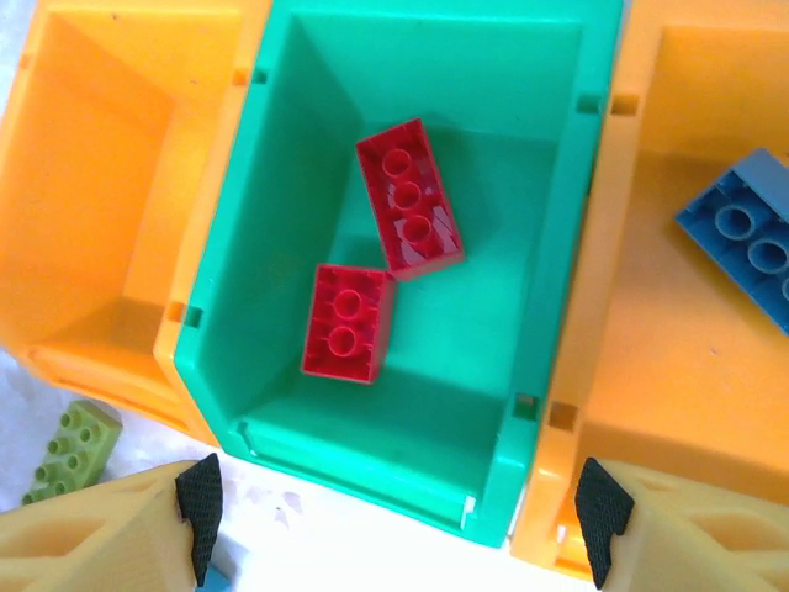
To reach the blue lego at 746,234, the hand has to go right.
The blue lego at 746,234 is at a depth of 17.1 cm.
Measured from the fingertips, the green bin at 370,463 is 8.8 cm away.
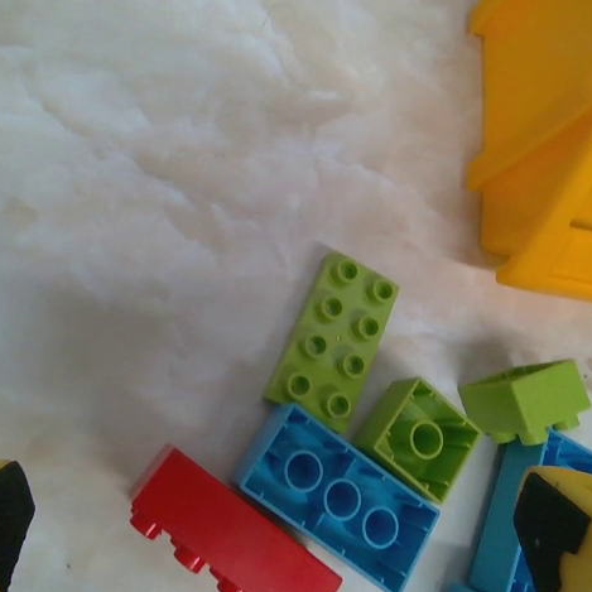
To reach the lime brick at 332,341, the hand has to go right.
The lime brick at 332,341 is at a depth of 18.6 cm.
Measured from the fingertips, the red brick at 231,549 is 5.8 cm away.
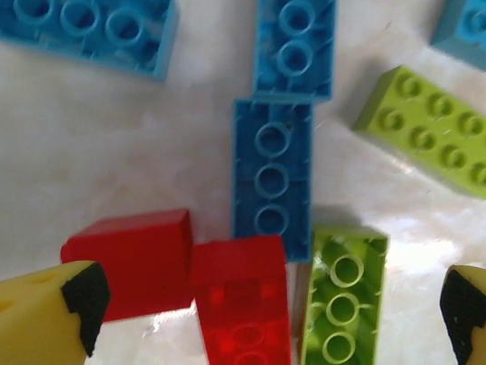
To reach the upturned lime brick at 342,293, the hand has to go right.
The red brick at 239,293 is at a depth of 11.4 cm.
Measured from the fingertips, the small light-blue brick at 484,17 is 14.2 cm away.
